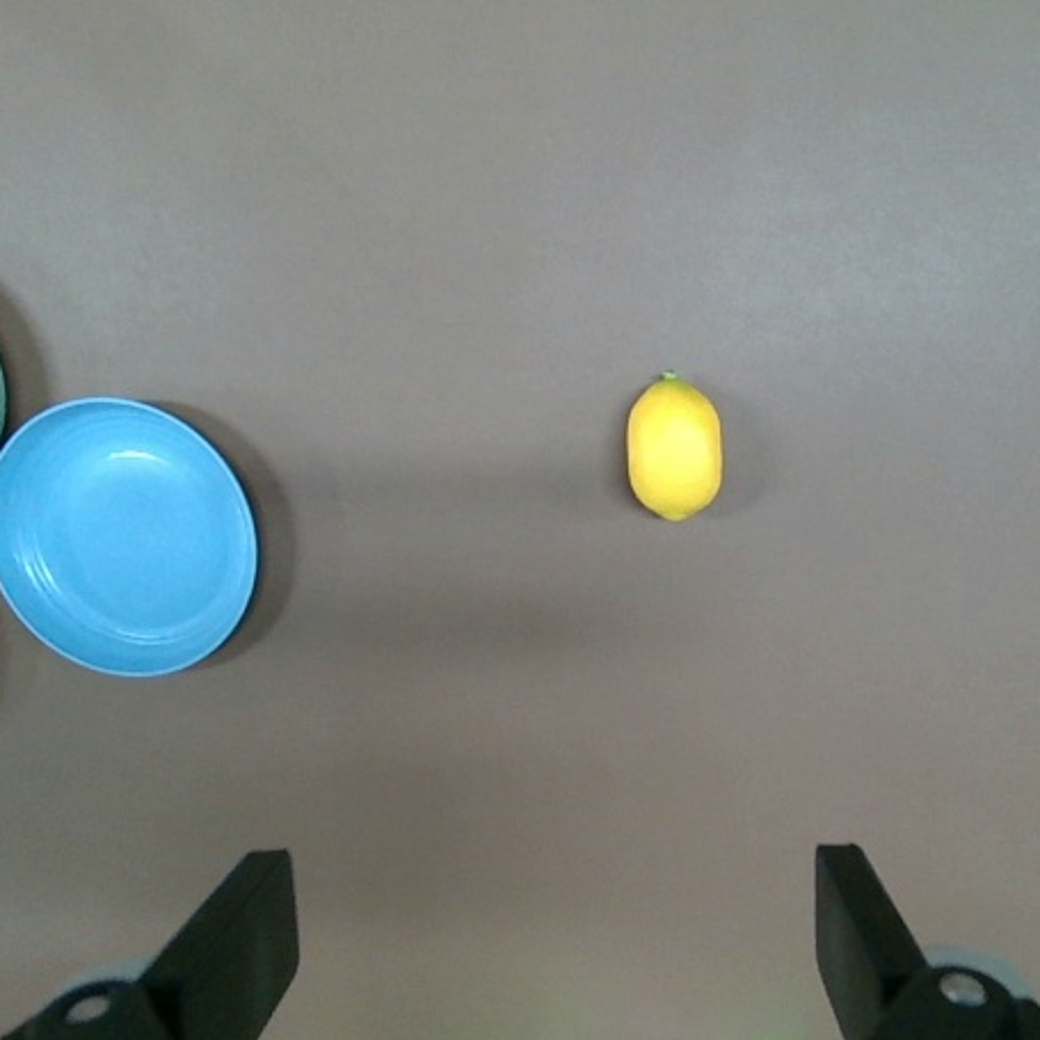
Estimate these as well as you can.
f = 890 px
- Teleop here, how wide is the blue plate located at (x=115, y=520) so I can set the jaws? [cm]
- 19.7 centimetres
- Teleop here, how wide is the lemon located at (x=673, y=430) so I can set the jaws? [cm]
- 5.8 centimetres
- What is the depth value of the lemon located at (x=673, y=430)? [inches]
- 21.1 inches
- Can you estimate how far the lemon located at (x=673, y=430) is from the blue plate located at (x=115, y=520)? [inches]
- 15.8 inches
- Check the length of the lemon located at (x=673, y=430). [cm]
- 9.0 centimetres
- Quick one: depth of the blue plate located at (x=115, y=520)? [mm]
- 623 millimetres
